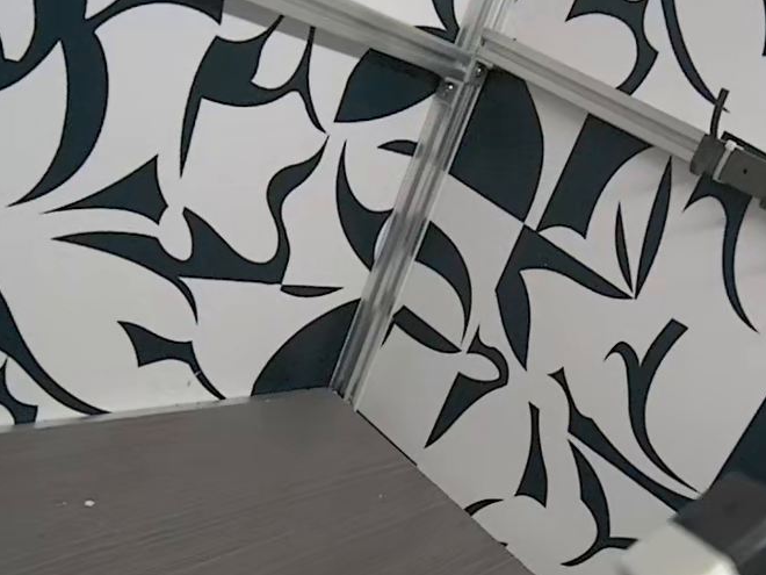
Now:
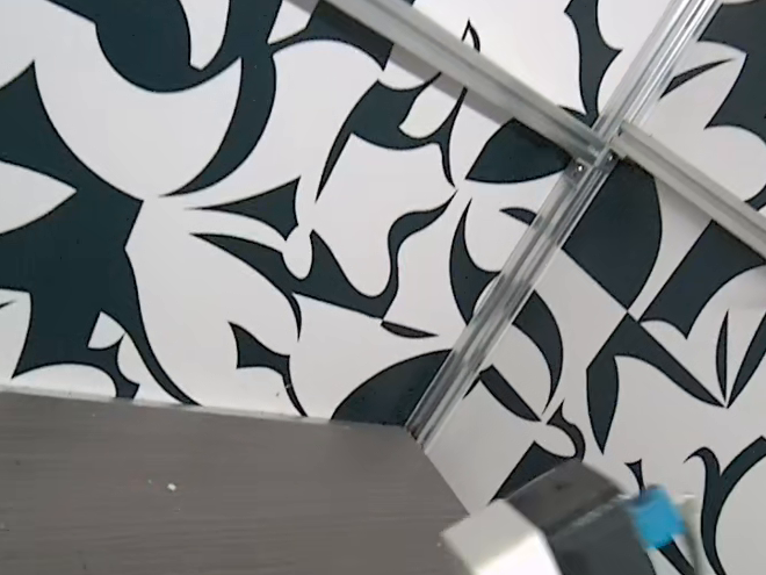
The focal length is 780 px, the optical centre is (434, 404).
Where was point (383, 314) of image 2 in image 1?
[280, 278]
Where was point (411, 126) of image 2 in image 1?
[264, 77]
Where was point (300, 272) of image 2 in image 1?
[181, 254]
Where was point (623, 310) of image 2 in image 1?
[520, 223]
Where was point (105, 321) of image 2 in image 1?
out of view
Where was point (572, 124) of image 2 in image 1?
[433, 43]
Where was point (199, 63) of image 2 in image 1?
[14, 55]
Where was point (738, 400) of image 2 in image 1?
[644, 288]
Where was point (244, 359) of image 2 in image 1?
[144, 356]
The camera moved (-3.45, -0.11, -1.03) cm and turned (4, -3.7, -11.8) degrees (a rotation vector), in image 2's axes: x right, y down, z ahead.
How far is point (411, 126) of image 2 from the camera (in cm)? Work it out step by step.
Same point in image 1: (264, 77)
Lens distortion: small, but non-square pixels can throw off triangulation
Estimated depth ≈ 79.3 cm
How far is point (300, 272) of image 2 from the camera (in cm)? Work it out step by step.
Same point in image 1: (181, 254)
Lens distortion: small, but non-square pixels can throw off triangulation
Estimated depth ≈ 82.5 cm
